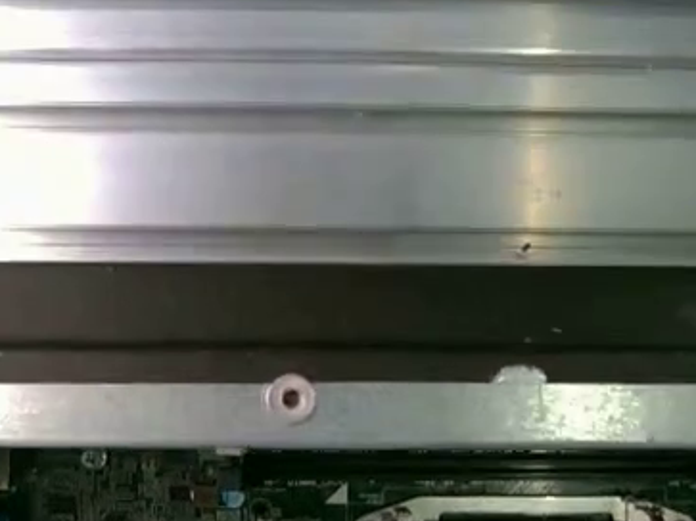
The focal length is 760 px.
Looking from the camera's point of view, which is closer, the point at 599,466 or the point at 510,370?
the point at 510,370

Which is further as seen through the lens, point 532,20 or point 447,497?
point 532,20

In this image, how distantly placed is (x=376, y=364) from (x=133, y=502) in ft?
0.548

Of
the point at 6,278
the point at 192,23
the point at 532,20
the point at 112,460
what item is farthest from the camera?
the point at 532,20

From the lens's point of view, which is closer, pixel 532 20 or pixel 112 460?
pixel 112 460

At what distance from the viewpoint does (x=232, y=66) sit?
0.245 meters

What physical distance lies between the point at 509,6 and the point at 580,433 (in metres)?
0.212

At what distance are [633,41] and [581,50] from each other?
1.8cm

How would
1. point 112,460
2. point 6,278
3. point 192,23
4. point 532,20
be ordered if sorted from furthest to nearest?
1. point 532,20
2. point 192,23
3. point 112,460
4. point 6,278

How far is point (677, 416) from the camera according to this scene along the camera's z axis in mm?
81

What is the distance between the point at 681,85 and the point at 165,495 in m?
0.211

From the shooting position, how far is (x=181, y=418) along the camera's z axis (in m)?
0.075

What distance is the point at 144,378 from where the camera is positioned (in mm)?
75

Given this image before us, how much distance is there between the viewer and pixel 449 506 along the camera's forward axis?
0.754 ft

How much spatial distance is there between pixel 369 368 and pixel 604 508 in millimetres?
186

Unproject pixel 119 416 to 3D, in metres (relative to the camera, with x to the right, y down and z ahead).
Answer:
(-0.023, 0.016, 0.075)

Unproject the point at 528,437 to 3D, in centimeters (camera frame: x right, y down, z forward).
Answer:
(1.8, 1.8, 7.9)

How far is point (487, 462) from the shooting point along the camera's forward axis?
0.231 metres

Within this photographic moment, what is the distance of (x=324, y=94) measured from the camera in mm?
249

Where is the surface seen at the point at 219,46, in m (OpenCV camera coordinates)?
(-0.042, -0.068, 0.245)

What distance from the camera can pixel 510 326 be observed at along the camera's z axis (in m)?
0.079

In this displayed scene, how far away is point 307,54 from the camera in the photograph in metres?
0.251

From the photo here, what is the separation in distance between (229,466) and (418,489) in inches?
2.29
